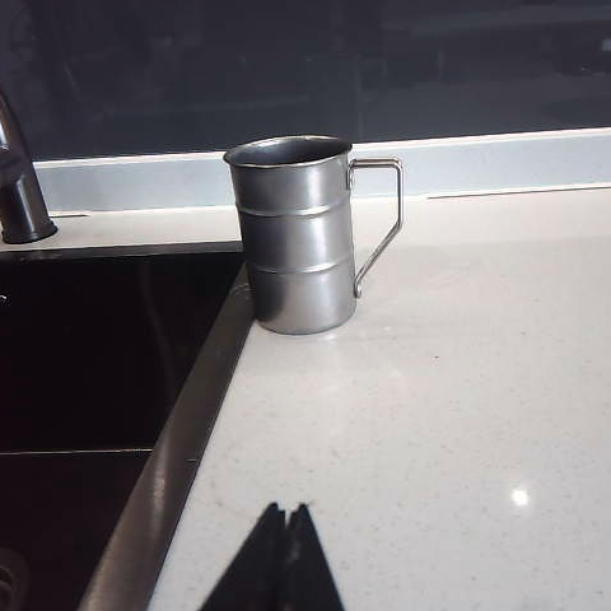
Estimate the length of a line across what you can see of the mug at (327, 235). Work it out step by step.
Real size ≈ 11.9 cm
Opposite edges: (307, 135), (345, 321)
Apparent size = sqrt((345 - 307)^2 + (321 - 135)^2) = 190 px
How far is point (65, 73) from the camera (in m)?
0.560
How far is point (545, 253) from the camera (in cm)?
44.3
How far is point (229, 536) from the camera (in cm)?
22.3
